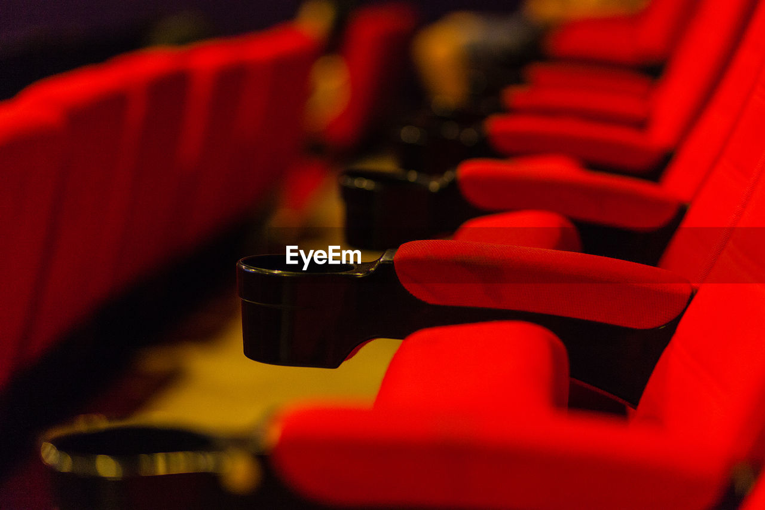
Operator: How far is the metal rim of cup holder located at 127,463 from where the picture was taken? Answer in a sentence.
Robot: The distance between the lens and the metal rim of cup holder located at 127,463 is 31.9 in.
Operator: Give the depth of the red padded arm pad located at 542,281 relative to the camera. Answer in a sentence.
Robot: In this image, the depth of the red padded arm pad located at 542,281 is roughly 40.1 in.
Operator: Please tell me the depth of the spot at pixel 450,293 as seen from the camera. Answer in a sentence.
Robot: From the lens, the spot at pixel 450,293 is about 41.1 in away.
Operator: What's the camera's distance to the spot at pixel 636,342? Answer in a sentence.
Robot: Along the camera's viewing axis, the spot at pixel 636,342 is 40.8 in out.
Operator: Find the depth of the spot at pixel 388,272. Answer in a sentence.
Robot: The camera is separated from the spot at pixel 388,272 by 41.3 in.
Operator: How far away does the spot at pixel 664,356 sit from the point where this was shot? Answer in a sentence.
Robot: The depth of the spot at pixel 664,356 is 40.7 in.
